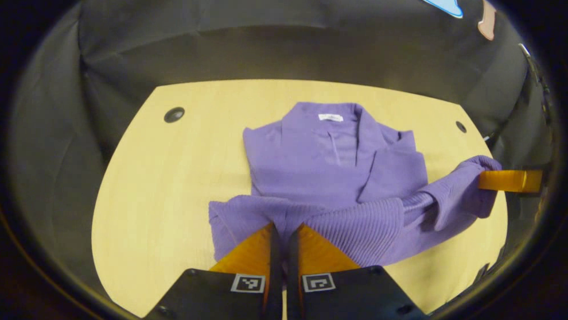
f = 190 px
Tell me the distance from the viewpoint to pixel <146, 64>. (in inches)

15.4

Estimate how far pixel <146, 64> lies from the ribbed hem at <358, 228> in the physical scene. (in inches)

27.8

How far from the camera would you say the ribbed hem at <358, 228> is, in inches?

5.6

depth of pixel <320, 90> relative to pixel <318, 184>, how much more
(in inches)

6.7

How long would a straight line from the pale wooden counter at <163, 193> to pixel <318, 184> be, in inches?

11.4

At what distance from the camera does the pale wooden counter at <163, 193> appear, in inches?

11.6

Pixel <234, 84> or the purple knit cardigan at <335, 165>: which one is farther away from the camera?

pixel <234, 84>

